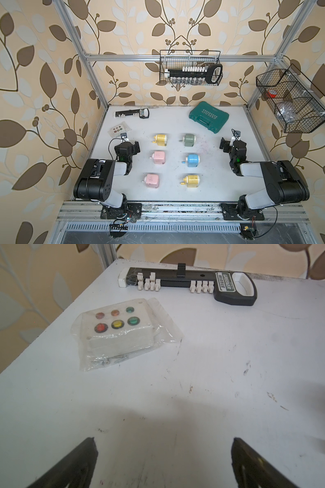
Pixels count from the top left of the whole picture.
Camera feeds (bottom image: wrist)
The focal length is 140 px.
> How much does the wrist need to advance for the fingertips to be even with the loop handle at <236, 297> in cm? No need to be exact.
21
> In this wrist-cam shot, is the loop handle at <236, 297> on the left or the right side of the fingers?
right
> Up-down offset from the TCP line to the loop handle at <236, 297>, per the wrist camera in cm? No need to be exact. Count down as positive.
-8
